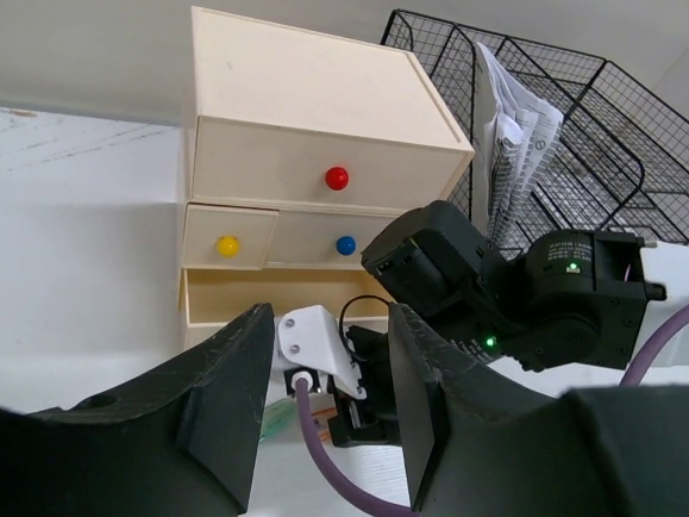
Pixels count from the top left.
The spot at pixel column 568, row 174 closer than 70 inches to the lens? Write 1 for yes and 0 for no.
1
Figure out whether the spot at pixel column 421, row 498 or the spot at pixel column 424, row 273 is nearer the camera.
spot at pixel column 421, row 498
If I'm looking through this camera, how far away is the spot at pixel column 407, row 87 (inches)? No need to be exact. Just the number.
17
